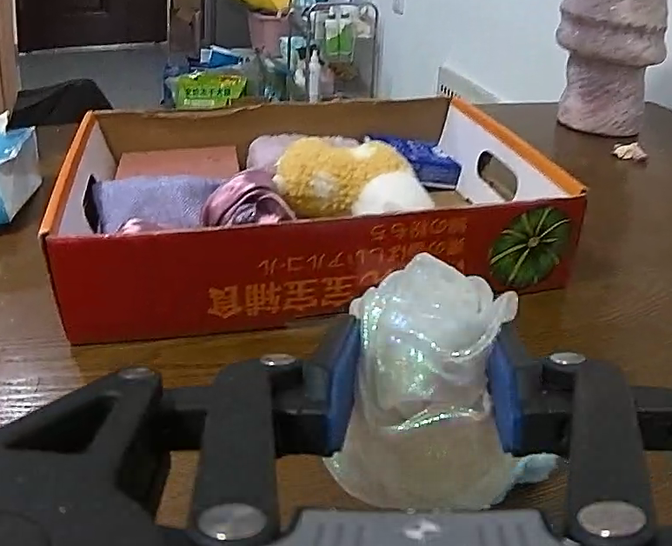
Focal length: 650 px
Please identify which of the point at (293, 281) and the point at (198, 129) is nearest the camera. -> The point at (293, 281)
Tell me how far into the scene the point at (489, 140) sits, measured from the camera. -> 50.9 cm
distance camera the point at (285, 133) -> 54.7 cm
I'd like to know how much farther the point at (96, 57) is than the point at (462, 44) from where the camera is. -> 257.5 cm
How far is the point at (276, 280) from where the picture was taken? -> 36.1 cm
